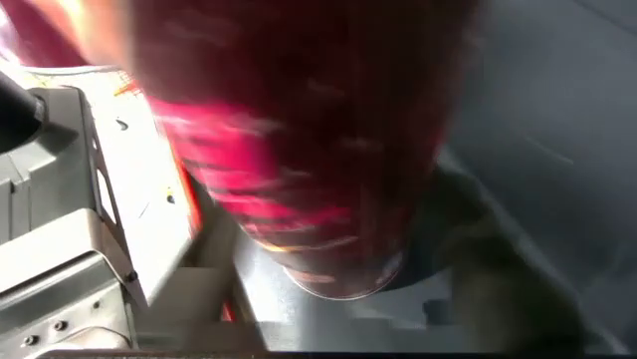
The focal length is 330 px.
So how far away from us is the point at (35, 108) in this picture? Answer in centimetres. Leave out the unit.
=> 36.9
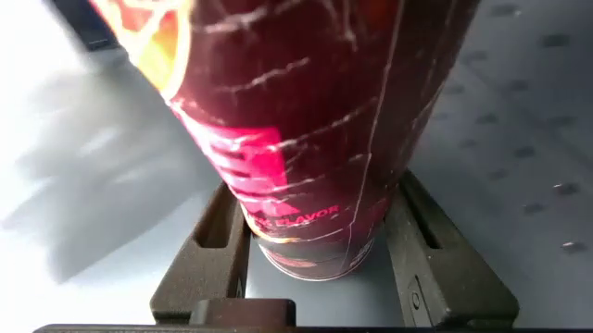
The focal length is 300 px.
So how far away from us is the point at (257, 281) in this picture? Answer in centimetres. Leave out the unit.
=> 18.3
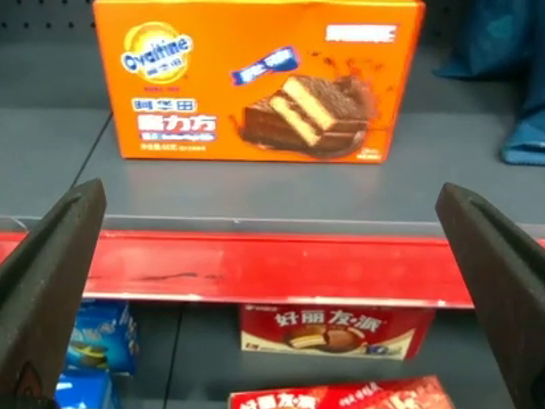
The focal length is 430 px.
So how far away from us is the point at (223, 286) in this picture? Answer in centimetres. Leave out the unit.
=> 24.5
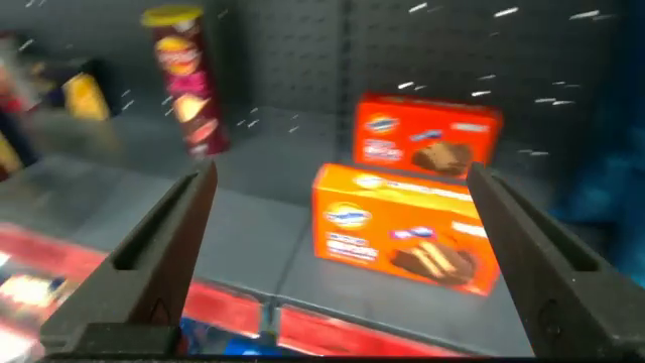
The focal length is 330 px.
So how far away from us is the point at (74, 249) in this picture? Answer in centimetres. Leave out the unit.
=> 38.5
